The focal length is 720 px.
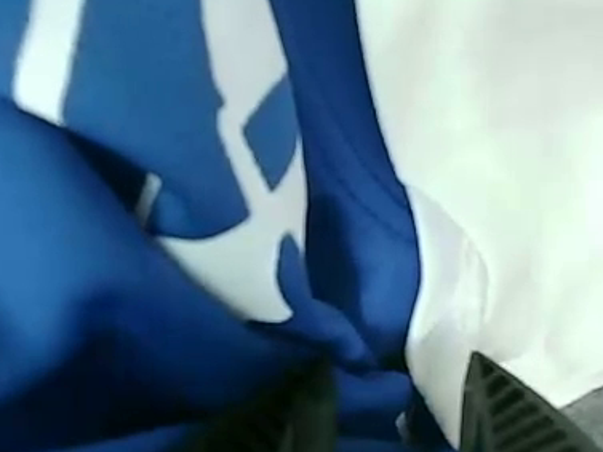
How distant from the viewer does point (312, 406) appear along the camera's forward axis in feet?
0.389

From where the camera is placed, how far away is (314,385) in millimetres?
122

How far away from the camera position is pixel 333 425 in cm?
12.5

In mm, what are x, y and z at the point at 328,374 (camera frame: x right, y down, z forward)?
(5, 26, 127)

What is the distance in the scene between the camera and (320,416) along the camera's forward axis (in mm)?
121

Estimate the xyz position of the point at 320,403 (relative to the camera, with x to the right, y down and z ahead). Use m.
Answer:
(0.003, 0.030, 0.121)

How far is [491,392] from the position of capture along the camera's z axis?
11.5 cm

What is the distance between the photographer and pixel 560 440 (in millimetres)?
101

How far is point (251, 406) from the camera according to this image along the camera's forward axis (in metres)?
0.115

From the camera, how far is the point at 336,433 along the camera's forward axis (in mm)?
133

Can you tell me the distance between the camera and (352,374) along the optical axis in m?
0.133
